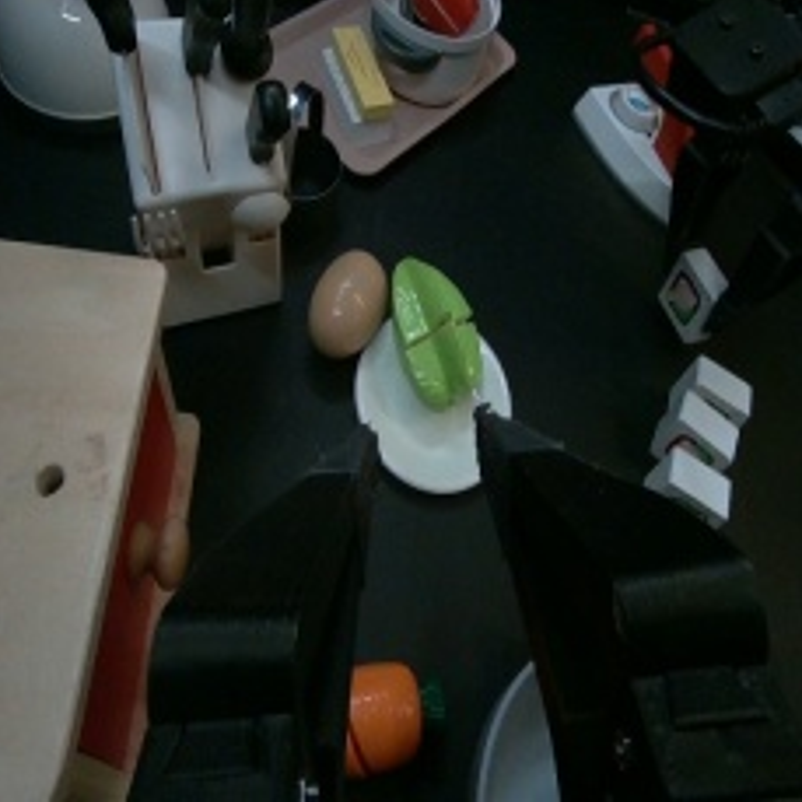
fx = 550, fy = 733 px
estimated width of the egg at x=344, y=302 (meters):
0.046
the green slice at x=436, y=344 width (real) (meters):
0.050
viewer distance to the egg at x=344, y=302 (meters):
0.353
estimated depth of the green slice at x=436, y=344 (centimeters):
35.6
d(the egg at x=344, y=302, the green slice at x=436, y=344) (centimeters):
6.2
